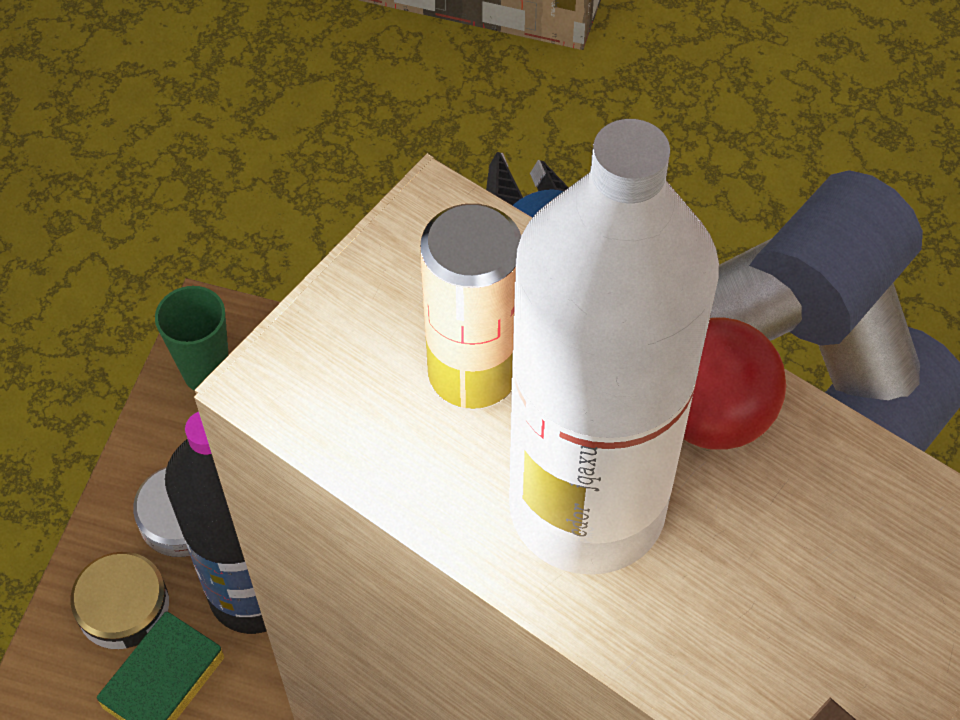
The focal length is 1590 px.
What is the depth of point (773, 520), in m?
0.88
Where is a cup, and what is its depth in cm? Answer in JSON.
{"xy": [193, 323], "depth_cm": 157.4}
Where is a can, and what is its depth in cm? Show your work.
Position in the image: (118, 599)
Edges: (84, 633), (153, 564)
Size in pixels = √((153 − 84)² + (633 − 564)²) = 98 px
Physical size ≈ 8.5 cm
Distance from the camera = focal length × physical size / size in pixels = 1590 × 8.5 / 98 = 137.9 cm
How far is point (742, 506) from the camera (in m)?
0.89
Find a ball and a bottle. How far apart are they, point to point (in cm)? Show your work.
Ball: pixel (735, 387), depth ≈ 85.0 cm
Bottle: pixel (606, 355), depth ≈ 67.4 cm
Gap in the image plane ≈ 8.5 cm
Depth gap = 85.0 − 67.4 = 17.6 cm
Straight-line distance = √(gap in the image plane² + depth gap²) = √(8.5² + 17.6²) = 19.5 cm
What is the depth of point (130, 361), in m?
2.69
